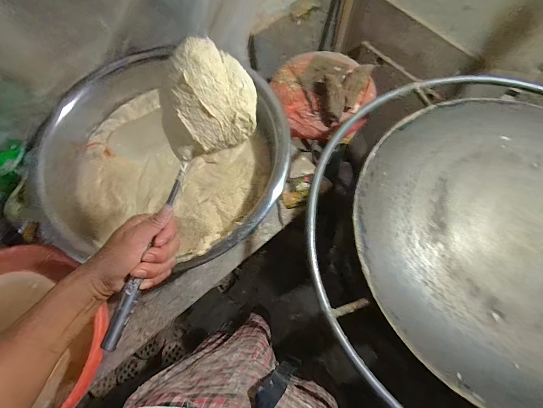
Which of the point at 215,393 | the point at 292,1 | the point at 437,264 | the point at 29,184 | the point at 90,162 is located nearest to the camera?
the point at 215,393

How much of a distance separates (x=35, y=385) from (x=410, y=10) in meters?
1.28

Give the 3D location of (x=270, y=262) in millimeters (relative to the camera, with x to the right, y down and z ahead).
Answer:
(-5, 283, 1377)

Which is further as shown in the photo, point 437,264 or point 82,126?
point 82,126

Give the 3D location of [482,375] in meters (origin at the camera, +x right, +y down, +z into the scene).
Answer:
(0.346, 0.281, 0.462)

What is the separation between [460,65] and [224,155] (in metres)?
0.82

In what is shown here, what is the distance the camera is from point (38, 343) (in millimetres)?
299

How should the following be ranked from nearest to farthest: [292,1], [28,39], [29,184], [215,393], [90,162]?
[215,393] → [28,39] → [29,184] → [90,162] → [292,1]

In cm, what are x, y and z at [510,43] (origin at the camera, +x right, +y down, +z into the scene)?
(67.6, -45.2, 79.7)

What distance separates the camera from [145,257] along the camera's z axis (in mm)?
329

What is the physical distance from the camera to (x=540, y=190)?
57.8 cm

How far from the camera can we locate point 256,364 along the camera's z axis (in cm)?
48.2

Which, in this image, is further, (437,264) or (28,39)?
(28,39)

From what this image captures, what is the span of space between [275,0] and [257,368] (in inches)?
40.02

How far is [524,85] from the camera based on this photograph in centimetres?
70.5

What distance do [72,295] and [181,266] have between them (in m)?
0.25

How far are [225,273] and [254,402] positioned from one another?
389 millimetres

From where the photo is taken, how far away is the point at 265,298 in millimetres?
1374

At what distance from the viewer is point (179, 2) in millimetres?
743

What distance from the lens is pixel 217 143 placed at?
36.0 centimetres

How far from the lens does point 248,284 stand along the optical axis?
1359 millimetres

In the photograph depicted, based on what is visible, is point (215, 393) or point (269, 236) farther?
point (269, 236)

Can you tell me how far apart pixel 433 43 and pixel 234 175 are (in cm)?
81.7
